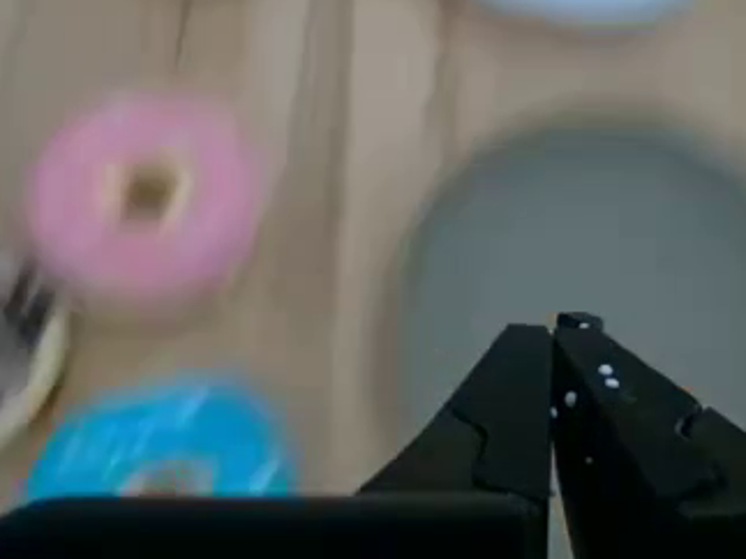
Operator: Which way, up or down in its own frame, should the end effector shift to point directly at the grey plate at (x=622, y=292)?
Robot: down
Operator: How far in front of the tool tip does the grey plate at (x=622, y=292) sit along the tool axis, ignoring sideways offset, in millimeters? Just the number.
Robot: 188
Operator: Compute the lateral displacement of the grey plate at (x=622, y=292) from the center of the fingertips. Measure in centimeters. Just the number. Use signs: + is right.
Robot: 5.2
